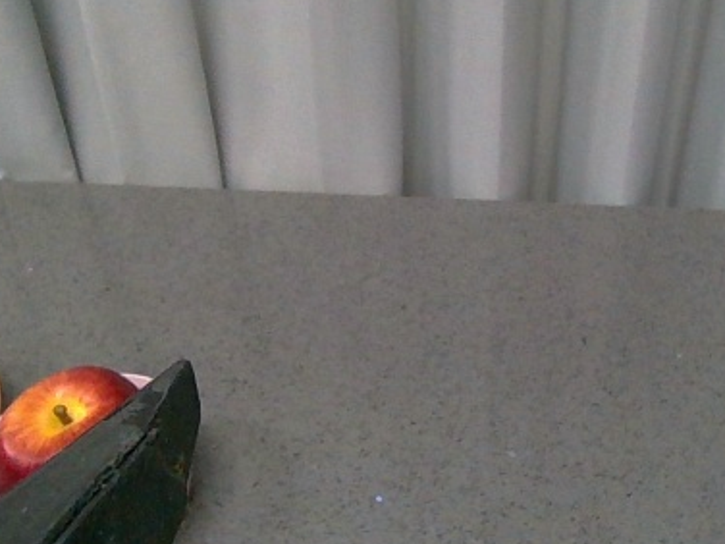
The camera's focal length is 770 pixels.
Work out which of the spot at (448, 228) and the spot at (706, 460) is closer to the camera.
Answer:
the spot at (706, 460)
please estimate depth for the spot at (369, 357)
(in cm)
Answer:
around 54.6 cm
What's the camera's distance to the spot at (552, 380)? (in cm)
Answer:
around 51.4 cm
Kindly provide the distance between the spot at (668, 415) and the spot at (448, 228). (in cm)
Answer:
around 26.5 cm
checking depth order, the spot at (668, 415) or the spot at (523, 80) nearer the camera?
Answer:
the spot at (668, 415)
